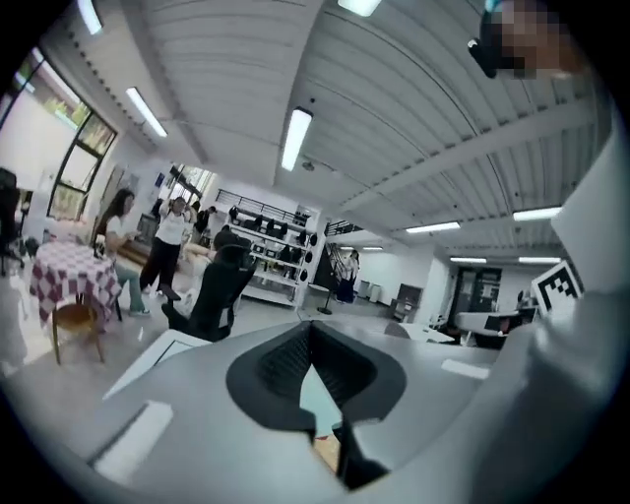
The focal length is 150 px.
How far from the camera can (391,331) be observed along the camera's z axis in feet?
4.67

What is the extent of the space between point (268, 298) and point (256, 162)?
3022 millimetres

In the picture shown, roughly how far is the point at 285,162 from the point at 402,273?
492.1 cm

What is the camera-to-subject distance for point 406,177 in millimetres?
1962

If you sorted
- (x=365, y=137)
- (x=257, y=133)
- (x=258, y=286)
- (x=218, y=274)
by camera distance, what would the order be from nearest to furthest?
(x=218, y=274)
(x=365, y=137)
(x=257, y=133)
(x=258, y=286)

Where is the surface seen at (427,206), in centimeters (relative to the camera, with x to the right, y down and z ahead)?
(239.3, -91.4, 258.5)

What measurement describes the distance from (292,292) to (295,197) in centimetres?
256.9

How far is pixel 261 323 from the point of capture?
224.5 cm

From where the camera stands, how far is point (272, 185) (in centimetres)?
351.0

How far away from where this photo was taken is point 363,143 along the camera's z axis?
177.0cm

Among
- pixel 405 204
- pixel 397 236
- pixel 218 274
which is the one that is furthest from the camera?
pixel 397 236

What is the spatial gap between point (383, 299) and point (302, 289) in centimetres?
339.1

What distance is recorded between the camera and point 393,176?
86.68 inches

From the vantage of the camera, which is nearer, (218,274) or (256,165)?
(218,274)

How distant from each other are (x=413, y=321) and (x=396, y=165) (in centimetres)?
459.2

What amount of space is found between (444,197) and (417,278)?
305.5 cm

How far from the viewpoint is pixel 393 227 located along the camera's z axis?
4324mm

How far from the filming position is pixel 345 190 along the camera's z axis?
10.531 feet

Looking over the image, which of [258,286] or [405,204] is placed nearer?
[405,204]

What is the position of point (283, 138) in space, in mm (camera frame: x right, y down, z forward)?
(-472, -1765, 1999)

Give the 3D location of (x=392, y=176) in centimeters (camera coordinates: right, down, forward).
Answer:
(136.4, -126.3, 222.9)

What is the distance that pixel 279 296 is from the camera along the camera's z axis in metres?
3.49

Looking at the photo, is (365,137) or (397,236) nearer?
(365,137)
